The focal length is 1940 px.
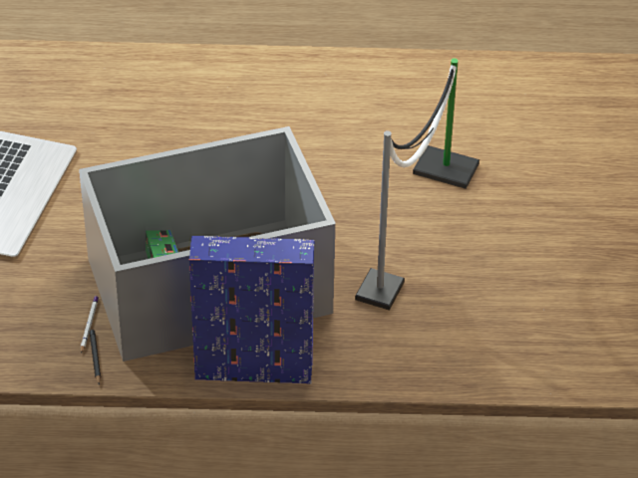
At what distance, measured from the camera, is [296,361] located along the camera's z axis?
324.8 cm

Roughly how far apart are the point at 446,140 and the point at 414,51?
37.2cm

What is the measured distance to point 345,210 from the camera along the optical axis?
11.789 feet

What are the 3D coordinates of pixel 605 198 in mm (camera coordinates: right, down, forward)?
(537, -76, 3625)

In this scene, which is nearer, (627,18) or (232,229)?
(232,229)

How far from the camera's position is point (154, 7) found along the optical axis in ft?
17.935

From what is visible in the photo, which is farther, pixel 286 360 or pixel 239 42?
pixel 239 42

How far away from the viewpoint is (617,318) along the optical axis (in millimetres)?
3405

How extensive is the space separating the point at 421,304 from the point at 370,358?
15.9 centimetres

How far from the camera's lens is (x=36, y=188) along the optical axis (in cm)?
360.8

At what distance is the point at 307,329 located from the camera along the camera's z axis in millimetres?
3191

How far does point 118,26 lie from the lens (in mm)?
5403

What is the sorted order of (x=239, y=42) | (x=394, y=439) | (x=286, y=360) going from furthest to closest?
(x=239, y=42) → (x=394, y=439) → (x=286, y=360)

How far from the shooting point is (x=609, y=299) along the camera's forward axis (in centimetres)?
343.8

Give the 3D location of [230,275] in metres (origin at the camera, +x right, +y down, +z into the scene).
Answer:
(-0.142, 0.058, 3.109)

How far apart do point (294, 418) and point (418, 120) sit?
918mm

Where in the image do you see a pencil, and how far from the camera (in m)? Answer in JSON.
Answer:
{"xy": [95, 356], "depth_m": 3.313}

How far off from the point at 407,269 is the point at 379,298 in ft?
0.338
